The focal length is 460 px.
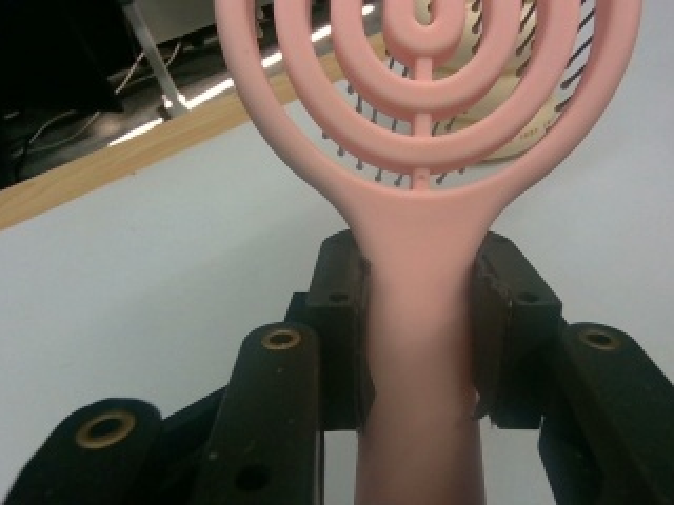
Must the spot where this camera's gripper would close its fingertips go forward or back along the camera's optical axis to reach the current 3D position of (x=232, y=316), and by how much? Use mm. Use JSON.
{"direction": "forward", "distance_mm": 147}

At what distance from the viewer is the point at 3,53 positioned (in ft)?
4.794

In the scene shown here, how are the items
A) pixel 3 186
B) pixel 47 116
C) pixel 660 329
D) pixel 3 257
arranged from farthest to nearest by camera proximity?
1. pixel 47 116
2. pixel 3 186
3. pixel 3 257
4. pixel 660 329

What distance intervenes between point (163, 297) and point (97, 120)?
1.708 meters

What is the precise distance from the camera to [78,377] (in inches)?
9.83

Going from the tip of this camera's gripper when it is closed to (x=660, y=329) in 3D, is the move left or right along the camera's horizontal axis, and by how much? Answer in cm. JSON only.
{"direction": "right", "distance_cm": 13.7}

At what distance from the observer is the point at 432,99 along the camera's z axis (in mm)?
79

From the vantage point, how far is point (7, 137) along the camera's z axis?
5.489 ft

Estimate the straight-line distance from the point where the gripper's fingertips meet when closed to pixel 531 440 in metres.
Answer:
0.123

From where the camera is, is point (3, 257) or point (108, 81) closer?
point (3, 257)

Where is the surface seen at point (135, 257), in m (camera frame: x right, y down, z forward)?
(-0.130, 0.003, 0.304)

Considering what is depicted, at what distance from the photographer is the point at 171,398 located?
231 millimetres

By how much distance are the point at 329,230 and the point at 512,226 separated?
112mm

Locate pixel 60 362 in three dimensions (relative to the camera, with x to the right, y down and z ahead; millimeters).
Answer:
(-151, 61, 259)

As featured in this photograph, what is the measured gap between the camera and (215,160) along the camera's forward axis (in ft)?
1.185

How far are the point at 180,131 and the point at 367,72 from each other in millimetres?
394

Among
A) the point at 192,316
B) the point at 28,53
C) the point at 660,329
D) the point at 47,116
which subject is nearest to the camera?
the point at 660,329

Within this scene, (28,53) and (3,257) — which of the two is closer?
(3,257)

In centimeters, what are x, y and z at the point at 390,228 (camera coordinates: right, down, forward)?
(0.9, -0.4, 7.7)

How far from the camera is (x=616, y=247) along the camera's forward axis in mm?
243

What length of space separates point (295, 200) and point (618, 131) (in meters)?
0.231

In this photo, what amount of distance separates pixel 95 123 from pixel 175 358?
1740 mm

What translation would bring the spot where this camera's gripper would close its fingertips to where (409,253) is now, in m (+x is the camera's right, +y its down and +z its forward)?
(-0.006, -0.006, -0.035)

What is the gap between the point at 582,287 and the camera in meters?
0.230

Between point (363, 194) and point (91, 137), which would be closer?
point (363, 194)

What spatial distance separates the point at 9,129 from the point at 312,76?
6.867 feet

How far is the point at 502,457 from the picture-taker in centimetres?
18.5
